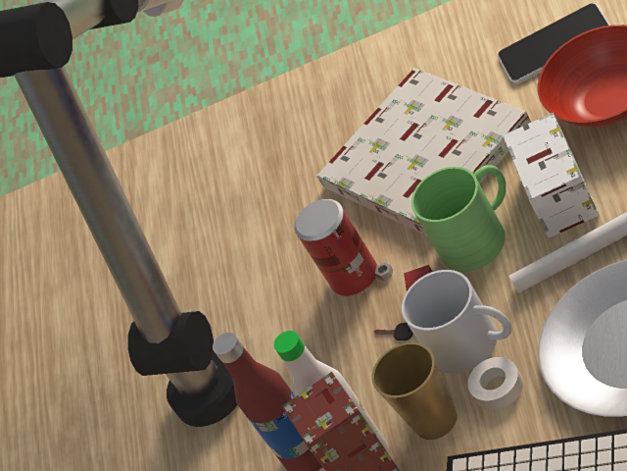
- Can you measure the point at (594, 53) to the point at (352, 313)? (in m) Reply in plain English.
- Roughly 0.47 m in a straight line.
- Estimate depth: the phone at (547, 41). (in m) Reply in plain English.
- The camera is 2.67 m from the phone at (547, 41).
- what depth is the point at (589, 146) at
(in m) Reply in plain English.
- About 2.53 m from the camera.
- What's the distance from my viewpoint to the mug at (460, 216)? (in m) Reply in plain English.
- Its depth is about 2.41 m.
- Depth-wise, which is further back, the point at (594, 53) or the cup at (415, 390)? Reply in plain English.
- The point at (594, 53) is the more distant one.
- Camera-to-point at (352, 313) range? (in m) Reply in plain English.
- It's roughly 2.52 m from the lens.
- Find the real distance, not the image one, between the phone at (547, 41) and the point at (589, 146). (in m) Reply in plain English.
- I'd say 0.21 m.
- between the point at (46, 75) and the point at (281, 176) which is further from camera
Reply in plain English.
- The point at (281, 176) is deeper.
